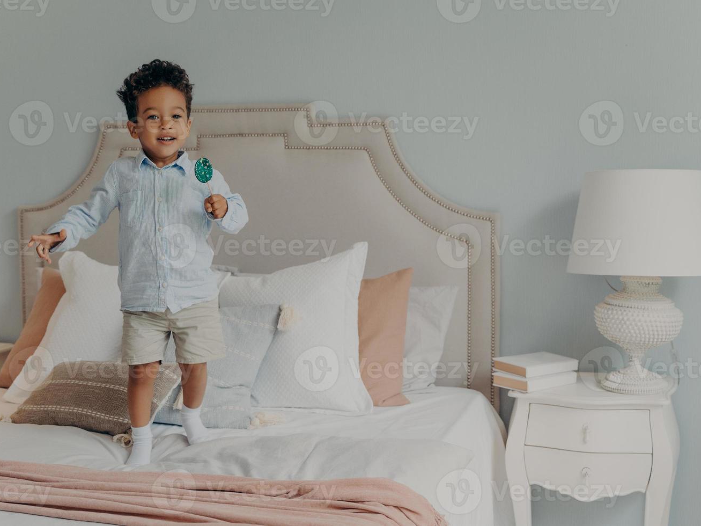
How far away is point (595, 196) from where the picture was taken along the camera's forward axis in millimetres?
2069

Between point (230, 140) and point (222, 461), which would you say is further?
point (230, 140)

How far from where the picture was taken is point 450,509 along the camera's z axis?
1.58 metres

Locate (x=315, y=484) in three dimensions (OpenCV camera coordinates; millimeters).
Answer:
(-69, 440, 1402)

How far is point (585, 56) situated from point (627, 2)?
21 centimetres

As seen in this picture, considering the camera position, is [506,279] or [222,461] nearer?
[222,461]

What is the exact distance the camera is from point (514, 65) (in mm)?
2388

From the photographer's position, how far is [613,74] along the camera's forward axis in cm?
231

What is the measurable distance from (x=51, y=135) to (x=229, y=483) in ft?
6.57

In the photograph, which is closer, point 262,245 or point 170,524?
point 170,524

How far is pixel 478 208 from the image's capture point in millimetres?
2449

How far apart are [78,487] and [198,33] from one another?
6.03ft

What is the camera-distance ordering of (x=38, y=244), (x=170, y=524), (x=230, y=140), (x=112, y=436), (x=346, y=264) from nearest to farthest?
(x=170, y=524) → (x=38, y=244) → (x=112, y=436) → (x=346, y=264) → (x=230, y=140)

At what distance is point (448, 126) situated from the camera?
246 centimetres

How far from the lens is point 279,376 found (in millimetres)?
2058

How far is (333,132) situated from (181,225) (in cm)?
95

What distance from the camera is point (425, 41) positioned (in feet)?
8.06

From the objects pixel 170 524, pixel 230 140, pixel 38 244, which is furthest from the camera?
pixel 230 140

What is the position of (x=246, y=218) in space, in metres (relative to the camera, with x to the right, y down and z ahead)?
(-0.25, -0.11, 1.70)

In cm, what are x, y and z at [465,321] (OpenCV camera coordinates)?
(40, 20, 242)

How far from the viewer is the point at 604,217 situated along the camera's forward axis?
80.0 inches

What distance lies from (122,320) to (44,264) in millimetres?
829

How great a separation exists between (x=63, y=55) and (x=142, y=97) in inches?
56.7
